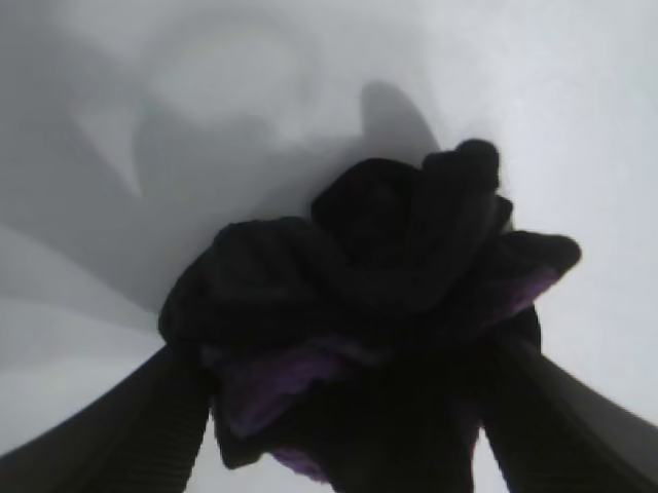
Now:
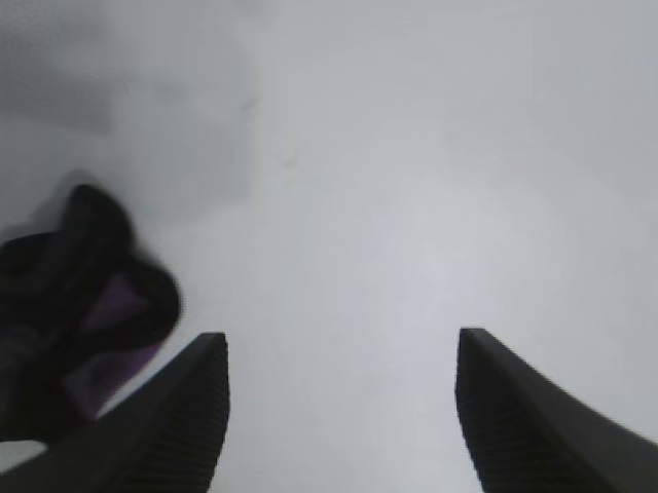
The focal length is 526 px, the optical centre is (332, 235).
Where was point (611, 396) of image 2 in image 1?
out of view
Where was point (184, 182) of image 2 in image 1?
out of view
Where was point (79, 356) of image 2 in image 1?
out of view
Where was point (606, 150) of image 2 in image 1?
out of view
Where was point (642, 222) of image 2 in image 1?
out of view
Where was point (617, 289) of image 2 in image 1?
out of view
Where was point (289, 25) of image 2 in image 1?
out of view
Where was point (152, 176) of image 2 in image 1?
out of view
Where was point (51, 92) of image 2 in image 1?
out of view
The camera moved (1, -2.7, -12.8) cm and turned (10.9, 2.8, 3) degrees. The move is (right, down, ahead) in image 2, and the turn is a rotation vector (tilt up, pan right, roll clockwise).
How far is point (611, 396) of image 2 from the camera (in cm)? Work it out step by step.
In image 1: out of view, so can't triangulate
Estimated depth ~ 31.9 cm
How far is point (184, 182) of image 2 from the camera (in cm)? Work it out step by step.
In image 1: out of view, so can't triangulate
Estimated depth ~ 25.6 cm
